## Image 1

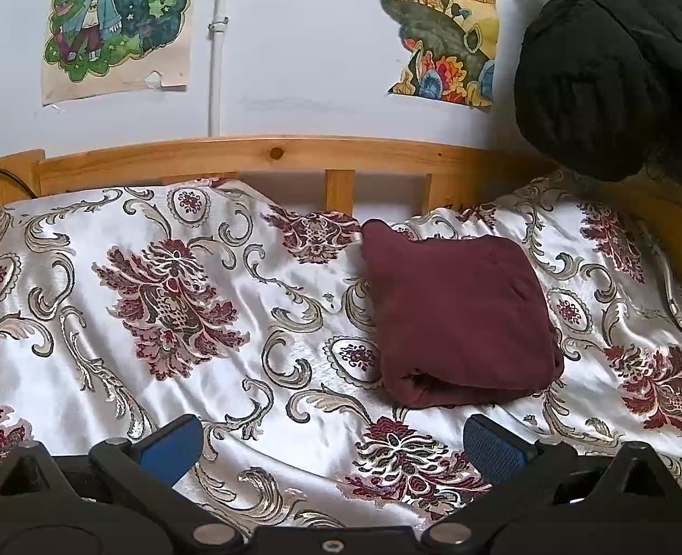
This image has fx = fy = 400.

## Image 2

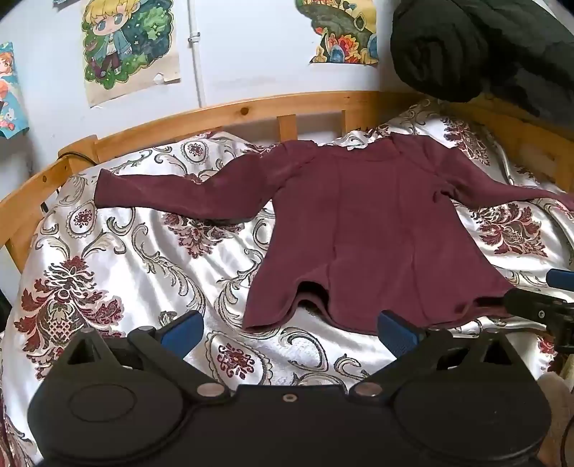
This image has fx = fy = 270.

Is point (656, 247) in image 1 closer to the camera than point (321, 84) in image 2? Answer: Yep.
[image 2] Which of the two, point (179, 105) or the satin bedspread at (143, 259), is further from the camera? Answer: Point (179, 105).
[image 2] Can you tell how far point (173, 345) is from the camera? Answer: 10.3 centimeters.
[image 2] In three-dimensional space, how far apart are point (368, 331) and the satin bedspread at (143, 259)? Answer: 27.5 centimeters.
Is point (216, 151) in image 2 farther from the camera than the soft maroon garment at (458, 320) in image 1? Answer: Yep.
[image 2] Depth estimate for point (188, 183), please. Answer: 42.0 centimeters.
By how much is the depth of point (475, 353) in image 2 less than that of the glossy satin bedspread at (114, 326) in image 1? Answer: 23.6 centimeters.
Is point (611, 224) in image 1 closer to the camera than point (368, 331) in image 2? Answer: Nope.
